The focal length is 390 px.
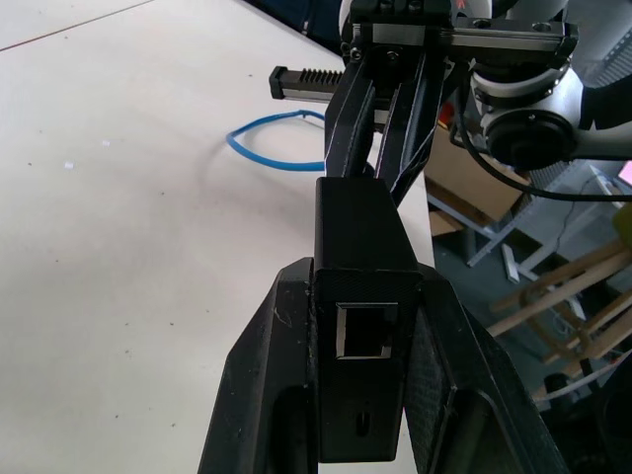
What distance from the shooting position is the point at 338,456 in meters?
0.088

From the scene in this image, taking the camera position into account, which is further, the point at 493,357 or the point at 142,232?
the point at 142,232

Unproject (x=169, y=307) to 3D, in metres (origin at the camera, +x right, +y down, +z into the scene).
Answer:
(-0.078, 0.036, 0.207)

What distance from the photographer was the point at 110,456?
152 millimetres

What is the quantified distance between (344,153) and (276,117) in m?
0.299

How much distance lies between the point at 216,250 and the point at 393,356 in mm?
188

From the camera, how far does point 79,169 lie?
242 millimetres

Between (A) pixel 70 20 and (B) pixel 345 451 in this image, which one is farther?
(A) pixel 70 20

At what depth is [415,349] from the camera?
0.074 metres

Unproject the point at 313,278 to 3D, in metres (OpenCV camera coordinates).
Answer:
(-0.001, 0.008, 0.076)

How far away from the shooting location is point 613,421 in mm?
264

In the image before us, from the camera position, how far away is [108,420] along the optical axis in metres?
0.160

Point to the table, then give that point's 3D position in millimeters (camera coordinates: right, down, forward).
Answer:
[272,158], at (-39, -71, 343)

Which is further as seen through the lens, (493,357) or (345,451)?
(345,451)

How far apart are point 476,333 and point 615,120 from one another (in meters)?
0.287

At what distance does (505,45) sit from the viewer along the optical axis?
0.148m

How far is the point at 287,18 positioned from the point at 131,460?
62.8 cm

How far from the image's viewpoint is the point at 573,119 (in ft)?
0.848
